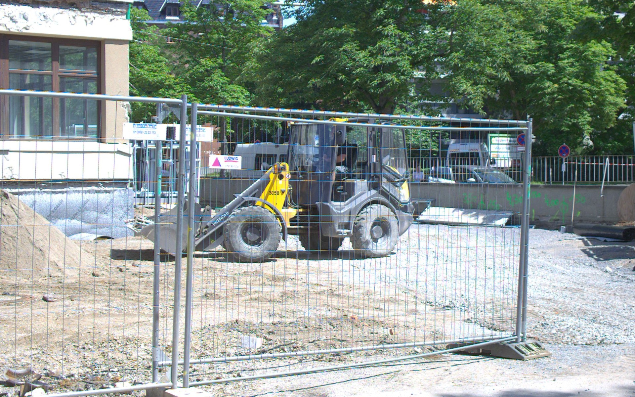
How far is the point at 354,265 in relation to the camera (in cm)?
1842

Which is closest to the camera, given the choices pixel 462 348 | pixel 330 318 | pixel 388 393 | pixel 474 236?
pixel 388 393

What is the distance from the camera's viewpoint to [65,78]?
91.6ft

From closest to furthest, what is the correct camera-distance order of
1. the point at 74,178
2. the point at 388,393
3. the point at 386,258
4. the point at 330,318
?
the point at 388,393
the point at 330,318
the point at 386,258
the point at 74,178

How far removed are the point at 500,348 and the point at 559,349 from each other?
1270 mm

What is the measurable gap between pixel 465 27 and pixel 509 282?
22119mm

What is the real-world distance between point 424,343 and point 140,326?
2.85 meters

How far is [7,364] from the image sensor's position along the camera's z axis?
8.97 metres

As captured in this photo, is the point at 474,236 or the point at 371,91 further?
the point at 371,91

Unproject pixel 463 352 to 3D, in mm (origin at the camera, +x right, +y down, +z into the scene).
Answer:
(1286, 1361, 9840)

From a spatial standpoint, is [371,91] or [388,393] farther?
[371,91]

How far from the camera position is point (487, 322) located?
12110 millimetres

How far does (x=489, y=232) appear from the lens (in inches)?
1056

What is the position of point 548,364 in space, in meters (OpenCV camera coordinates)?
(1.92, 1.39, 9.33)

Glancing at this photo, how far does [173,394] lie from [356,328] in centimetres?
418

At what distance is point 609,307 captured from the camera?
13.5m

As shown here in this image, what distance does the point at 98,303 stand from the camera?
12744mm

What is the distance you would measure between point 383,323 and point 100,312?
300 cm

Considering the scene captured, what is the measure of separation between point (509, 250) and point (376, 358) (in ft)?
42.4

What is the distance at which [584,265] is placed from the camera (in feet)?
61.0

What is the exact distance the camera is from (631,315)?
1291 centimetres

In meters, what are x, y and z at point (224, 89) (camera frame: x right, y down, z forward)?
(-3.76, -4.32, 46.84)

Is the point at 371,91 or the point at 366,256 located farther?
the point at 371,91
